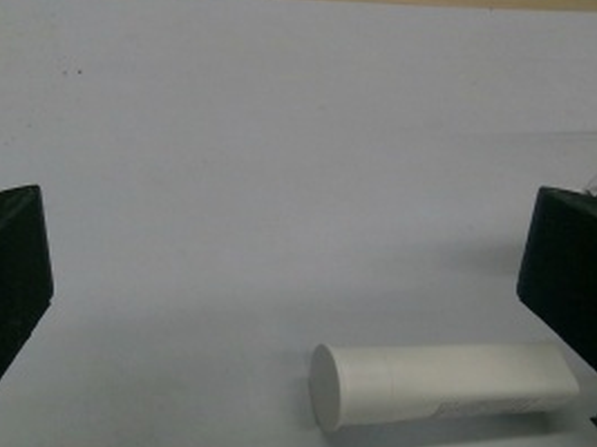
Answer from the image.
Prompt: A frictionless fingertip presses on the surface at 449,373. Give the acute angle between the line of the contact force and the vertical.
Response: 10°

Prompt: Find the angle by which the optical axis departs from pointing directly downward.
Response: 41°

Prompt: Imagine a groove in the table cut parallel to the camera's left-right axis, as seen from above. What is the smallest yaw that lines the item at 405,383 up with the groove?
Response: 7°

